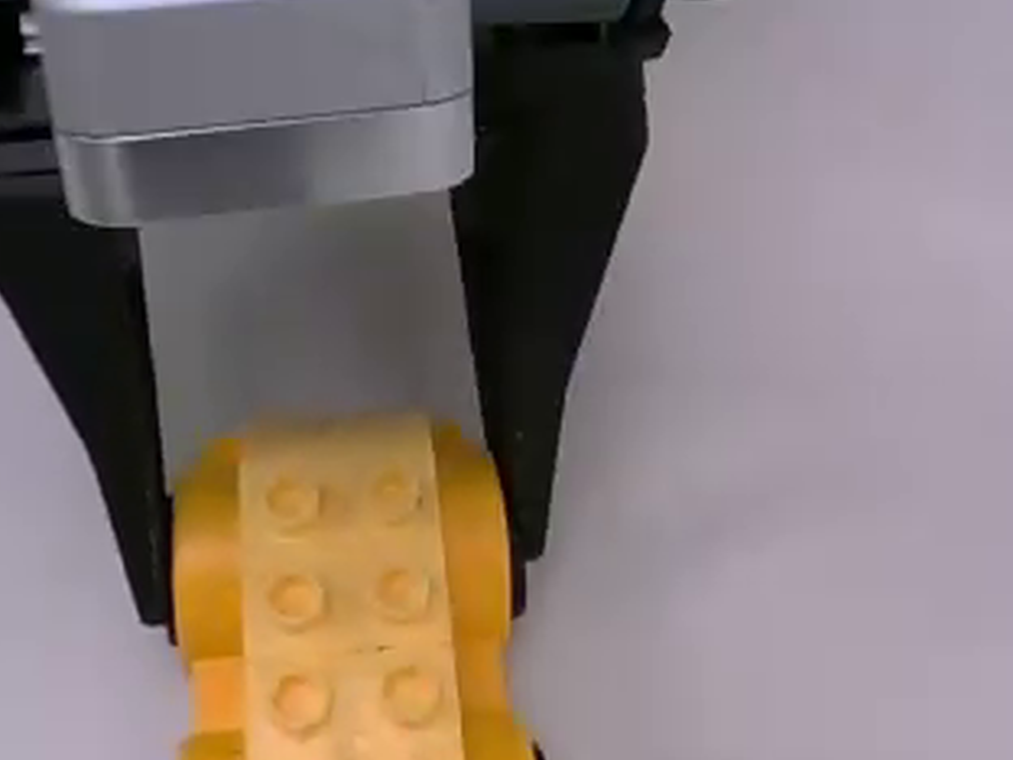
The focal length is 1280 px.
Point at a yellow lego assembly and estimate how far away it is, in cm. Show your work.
Pixel: (342, 550)
Opposite edges: (196, 714), (511, 714)
Apparent size = 511 - 196 = 315 px
Real size ≈ 5.0 cm
Depth = focal length × real size / apparent size = 1280 × 5.0 / 315 = 20.3 cm
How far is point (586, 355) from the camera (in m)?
0.260
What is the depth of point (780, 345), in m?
0.263
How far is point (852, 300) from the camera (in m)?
0.269
